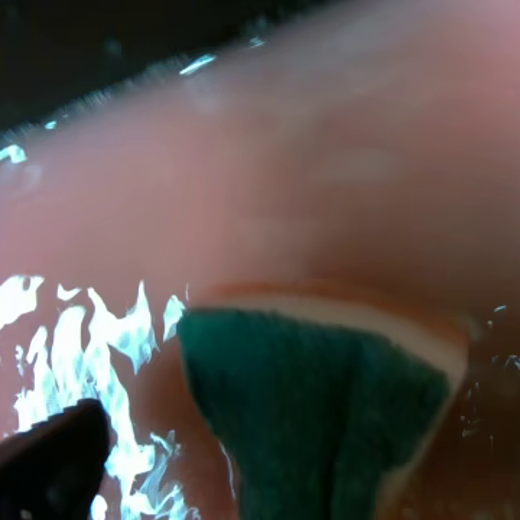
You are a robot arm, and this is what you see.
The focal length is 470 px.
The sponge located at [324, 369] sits 19 millimeters from the gripper's fingertips.
